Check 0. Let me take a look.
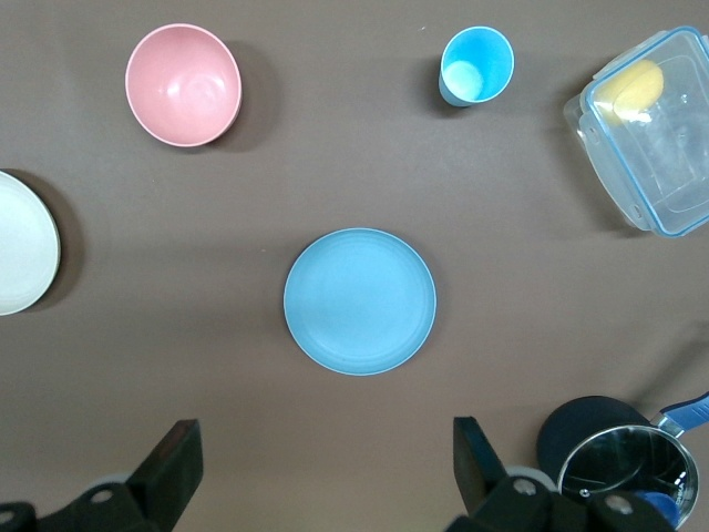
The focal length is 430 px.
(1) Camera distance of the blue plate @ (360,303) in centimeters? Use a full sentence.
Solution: Seen from the camera, the blue plate @ (360,303) lies at a depth of 57.8 centimeters.
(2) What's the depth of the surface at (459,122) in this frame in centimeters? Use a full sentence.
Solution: From the lens, the surface at (459,122) is about 53.8 centimeters away.
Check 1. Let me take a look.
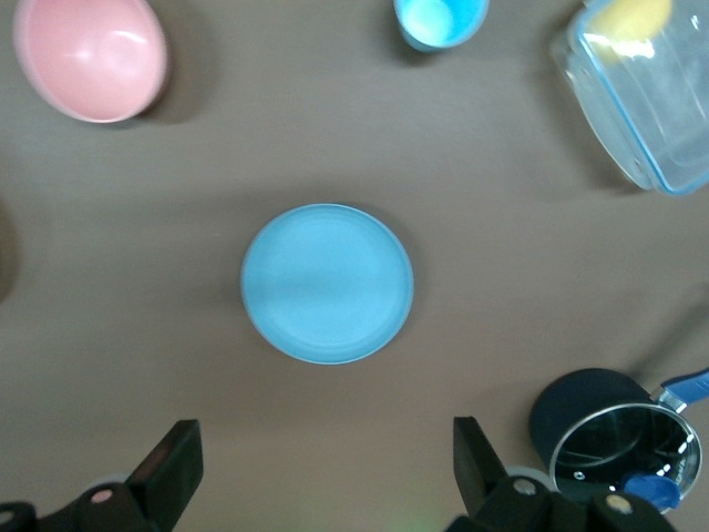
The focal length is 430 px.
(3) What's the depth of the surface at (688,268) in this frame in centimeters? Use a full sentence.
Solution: The distance between the lens and the surface at (688,268) is 50.9 centimeters.
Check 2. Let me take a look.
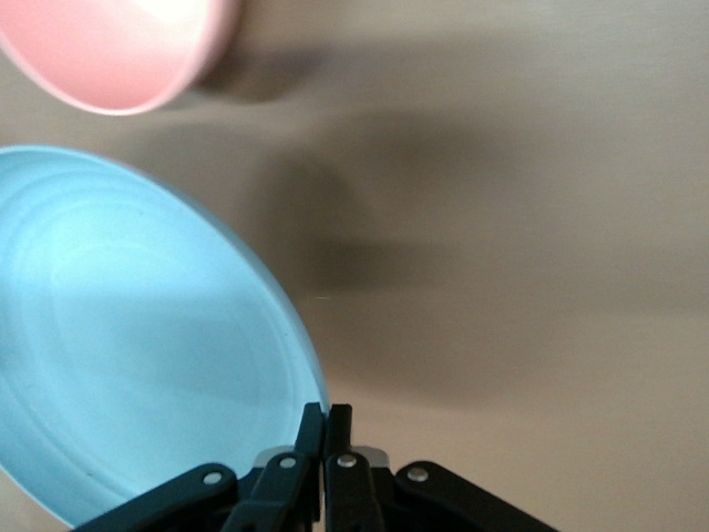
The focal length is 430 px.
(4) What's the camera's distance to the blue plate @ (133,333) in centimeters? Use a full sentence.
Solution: The blue plate @ (133,333) is at a depth of 19.5 centimeters.
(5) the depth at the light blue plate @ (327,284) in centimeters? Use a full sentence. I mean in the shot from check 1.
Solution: Looking through the camera, the light blue plate @ (327,284) is about 52.0 centimeters away.
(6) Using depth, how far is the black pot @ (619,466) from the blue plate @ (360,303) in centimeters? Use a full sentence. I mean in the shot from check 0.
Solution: Going straight from the black pot @ (619,466) to the blue plate @ (360,303) covers 41.3 centimeters.
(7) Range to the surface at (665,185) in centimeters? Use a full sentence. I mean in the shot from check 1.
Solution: The surface at (665,185) appears at a camera distance of 41.5 centimeters.
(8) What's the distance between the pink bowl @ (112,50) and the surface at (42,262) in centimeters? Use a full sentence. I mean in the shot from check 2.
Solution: The distance separating the pink bowl @ (112,50) and the surface at (42,262) is roughly 12.5 centimeters.
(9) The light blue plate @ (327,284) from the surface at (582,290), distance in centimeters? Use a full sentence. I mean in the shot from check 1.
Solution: The real-world distance between the light blue plate @ (327,284) and the surface at (582,290) is approximately 31.1 centimeters.
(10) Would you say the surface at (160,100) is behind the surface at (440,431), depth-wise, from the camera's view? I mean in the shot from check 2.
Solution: no
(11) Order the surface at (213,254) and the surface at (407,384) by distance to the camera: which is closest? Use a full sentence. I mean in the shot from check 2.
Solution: From the camera's viewpoint, the closer of the surface at (213,254) and the surface at (407,384) is the surface at (213,254).
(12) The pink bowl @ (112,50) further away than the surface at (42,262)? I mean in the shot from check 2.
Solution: yes
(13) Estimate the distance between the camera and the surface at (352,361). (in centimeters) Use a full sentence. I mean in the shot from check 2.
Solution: The z-distance from the camera to the surface at (352,361) is 31.4 centimeters.
